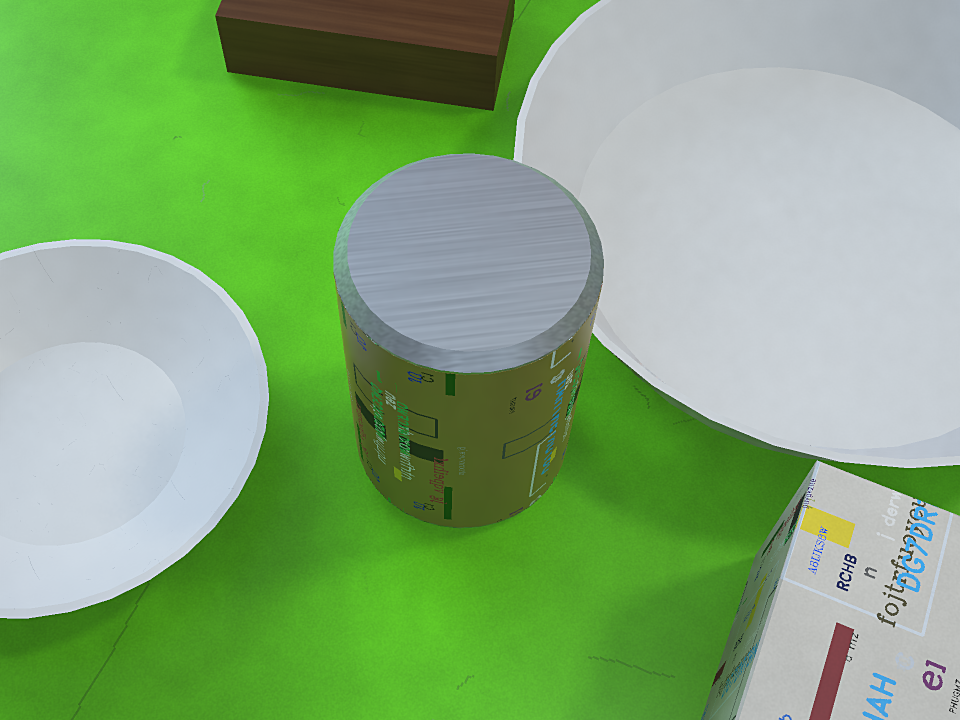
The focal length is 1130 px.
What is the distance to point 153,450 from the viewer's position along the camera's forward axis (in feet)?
1.28

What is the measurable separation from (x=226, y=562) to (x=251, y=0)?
0.23m

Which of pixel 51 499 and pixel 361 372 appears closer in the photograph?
pixel 361 372

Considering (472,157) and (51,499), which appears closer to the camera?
(472,157)

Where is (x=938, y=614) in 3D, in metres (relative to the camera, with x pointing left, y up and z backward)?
(-0.119, -0.066, -0.295)

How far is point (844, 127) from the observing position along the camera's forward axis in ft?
1.56

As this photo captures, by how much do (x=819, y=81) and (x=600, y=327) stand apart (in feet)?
0.62

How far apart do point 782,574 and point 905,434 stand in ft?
0.42

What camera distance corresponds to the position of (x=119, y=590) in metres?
0.34

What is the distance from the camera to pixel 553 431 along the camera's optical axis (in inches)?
13.52

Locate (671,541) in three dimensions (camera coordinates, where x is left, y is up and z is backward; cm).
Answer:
(-6.5, -6.1, -38.2)

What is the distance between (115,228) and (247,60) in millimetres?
95

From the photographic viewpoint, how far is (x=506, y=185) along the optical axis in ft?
1.04

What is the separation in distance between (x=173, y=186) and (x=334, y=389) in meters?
0.12

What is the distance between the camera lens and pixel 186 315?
0.40m

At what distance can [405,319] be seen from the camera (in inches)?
11.56

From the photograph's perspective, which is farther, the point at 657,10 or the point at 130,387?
the point at 657,10

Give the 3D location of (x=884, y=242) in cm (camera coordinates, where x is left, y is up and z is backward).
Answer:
(-15.9, 4.6, -44.6)

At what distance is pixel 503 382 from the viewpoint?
29.7cm

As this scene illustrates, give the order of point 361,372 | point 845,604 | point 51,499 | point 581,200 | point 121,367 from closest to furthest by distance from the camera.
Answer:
point 845,604 < point 361,372 < point 51,499 < point 121,367 < point 581,200

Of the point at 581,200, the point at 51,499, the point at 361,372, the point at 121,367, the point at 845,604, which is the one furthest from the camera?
the point at 581,200

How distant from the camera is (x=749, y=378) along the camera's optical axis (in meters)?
0.41

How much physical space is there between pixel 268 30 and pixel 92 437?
0.18 metres
